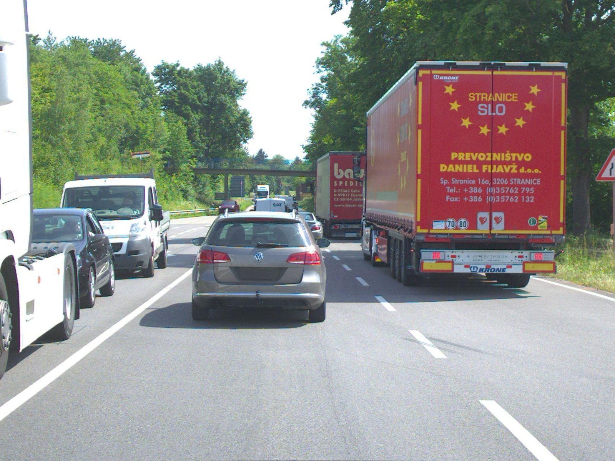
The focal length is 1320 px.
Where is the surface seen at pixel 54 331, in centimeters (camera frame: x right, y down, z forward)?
(-245, 98, 1276)

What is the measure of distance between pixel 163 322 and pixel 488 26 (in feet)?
72.9

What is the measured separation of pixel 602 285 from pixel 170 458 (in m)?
19.0

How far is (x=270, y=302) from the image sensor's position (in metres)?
16.0

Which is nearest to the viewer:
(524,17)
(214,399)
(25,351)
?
(214,399)

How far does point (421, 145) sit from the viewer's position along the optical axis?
77.1 feet

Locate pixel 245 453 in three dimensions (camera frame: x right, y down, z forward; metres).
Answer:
(-0.39, 1.40, 8.32)

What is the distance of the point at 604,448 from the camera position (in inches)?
339

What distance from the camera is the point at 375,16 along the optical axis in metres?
61.3

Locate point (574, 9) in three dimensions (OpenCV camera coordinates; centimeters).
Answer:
(827, -681, 4071)

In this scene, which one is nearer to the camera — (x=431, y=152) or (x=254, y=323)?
(x=254, y=323)

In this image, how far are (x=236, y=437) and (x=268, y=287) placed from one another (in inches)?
292

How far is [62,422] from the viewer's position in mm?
9273

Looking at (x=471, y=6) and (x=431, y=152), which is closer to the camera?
(x=431, y=152)

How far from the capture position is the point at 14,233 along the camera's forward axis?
36.2 ft

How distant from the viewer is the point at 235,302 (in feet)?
52.7

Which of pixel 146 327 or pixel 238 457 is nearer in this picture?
pixel 238 457

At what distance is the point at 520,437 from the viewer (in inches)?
349

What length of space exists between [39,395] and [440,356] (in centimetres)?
479

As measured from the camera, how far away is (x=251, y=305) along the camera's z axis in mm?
16171

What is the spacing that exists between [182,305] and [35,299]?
8313 millimetres

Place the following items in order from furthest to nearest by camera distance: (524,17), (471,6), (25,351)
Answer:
(471,6) > (524,17) > (25,351)

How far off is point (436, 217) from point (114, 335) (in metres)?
7.81
